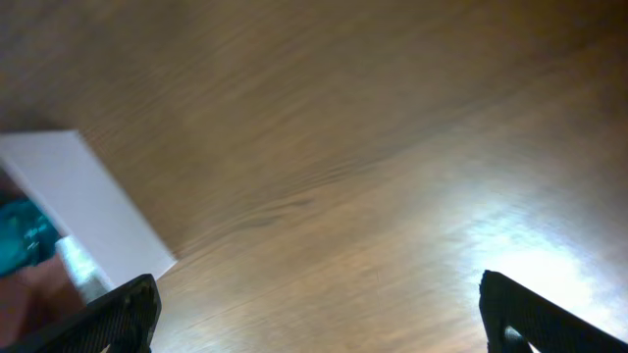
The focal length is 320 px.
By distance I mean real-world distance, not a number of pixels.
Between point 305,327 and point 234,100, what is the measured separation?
273 mm

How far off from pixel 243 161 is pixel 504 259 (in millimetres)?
299

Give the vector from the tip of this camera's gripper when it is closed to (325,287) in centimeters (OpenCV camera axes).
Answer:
(1.6, 9.4, 27.0)

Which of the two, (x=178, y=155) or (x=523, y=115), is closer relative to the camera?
(x=523, y=115)

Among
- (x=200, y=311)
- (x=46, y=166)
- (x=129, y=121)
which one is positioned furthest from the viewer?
(x=200, y=311)

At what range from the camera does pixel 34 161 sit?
289 mm

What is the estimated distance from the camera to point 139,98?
1.141 ft

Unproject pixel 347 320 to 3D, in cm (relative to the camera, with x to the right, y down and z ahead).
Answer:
(4.3, 16.9, 37.0)

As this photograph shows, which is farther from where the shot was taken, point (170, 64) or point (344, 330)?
point (344, 330)

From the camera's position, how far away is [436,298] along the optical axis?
0.353m

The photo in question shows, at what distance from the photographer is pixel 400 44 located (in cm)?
30.8

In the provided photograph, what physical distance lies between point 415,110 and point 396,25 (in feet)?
0.275

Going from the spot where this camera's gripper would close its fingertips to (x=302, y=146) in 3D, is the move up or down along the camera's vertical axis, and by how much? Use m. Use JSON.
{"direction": "up", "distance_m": 0.065}

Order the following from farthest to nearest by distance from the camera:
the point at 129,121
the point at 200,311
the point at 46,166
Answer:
the point at 200,311 → the point at 129,121 → the point at 46,166

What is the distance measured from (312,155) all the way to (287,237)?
9.8cm

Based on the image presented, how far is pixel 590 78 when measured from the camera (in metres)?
0.296

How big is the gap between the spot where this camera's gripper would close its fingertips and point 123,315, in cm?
4.9

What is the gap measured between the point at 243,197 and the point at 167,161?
0.096m

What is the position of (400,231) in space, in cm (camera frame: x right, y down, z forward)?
(9.7, 6.1, 34.3)

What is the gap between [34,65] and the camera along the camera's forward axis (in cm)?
35.3

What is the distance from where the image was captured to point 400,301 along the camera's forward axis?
358 millimetres

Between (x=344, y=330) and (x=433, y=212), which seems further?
(x=344, y=330)

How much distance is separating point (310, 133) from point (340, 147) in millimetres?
34

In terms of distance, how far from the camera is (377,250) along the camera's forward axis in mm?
350

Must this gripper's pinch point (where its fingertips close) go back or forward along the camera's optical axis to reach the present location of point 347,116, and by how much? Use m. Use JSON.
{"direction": "forward", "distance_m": 0.231}

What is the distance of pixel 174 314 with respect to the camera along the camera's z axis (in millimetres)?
394

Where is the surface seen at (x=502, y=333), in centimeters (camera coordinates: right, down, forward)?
(5.1, 4.2, 8.3)
